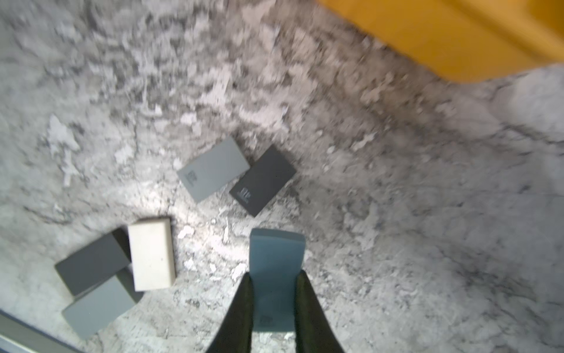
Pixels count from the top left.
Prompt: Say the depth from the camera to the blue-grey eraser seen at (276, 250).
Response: approximately 84 millimetres

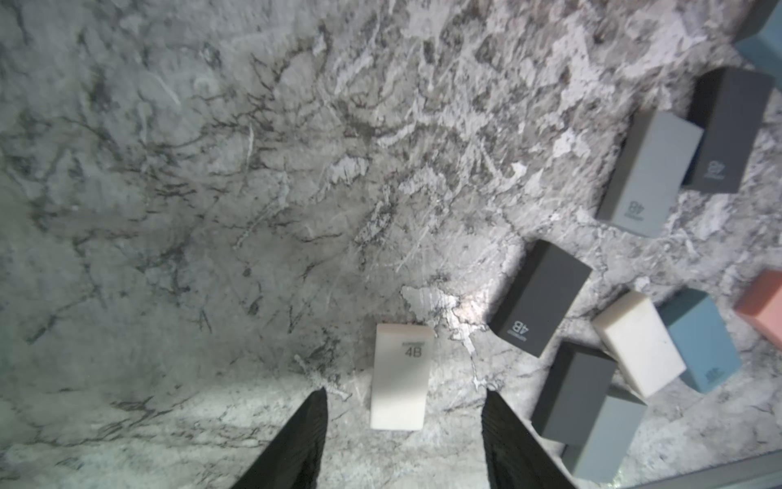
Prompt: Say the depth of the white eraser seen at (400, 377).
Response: approximately 118 millimetres

